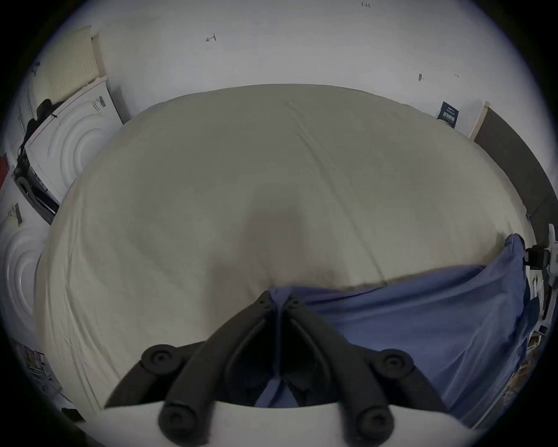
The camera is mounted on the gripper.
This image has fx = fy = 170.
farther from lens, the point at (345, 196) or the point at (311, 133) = the point at (311, 133)
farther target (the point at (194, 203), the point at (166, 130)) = the point at (166, 130)
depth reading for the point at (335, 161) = 19.3 centimeters
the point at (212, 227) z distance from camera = 14.7 centimeters
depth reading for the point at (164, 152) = 23.6 centimeters
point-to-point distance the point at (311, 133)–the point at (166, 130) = 34.6 centimeters
